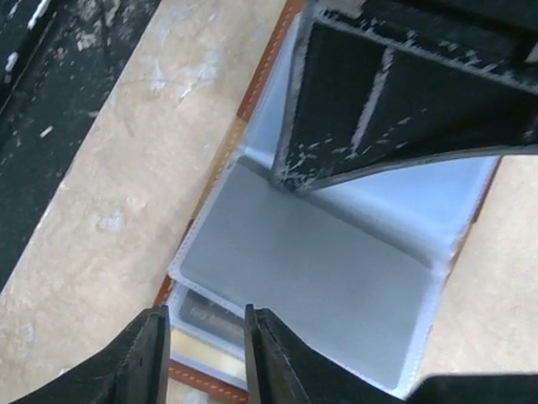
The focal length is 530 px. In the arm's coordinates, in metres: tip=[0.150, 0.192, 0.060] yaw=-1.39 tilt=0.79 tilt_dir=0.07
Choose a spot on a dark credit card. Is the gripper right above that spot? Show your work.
Dark credit card: pixel (215, 316)
Where the gripper would land: (197, 276)
Offset right in the picture ≈ 0.007 m
Offset up in the picture ≈ -0.017 m
Picture right, in the arm's axes = (cos(yaw), sin(yaw)) = (cos(-1.39), sin(-1.39)) = (0.180, -0.984)
Picture up, in the arm's axes = (-sin(yaw), cos(yaw)) = (0.984, 0.180)
Move = offset right * picture right + offset up * picture up = 0.007 * (0.180, -0.984) + (-0.017) * (0.984, 0.180) = (-0.015, -0.010) m
Goal = tip + move = (0.150, 0.192) + (-0.015, -0.010) = (0.135, 0.182) m
Distance to move = sqrt((-0.015)^2 + (-0.010)^2) = 0.018 m
Lined up (within 0.02 m)? 0.018 < 0.02, so yes
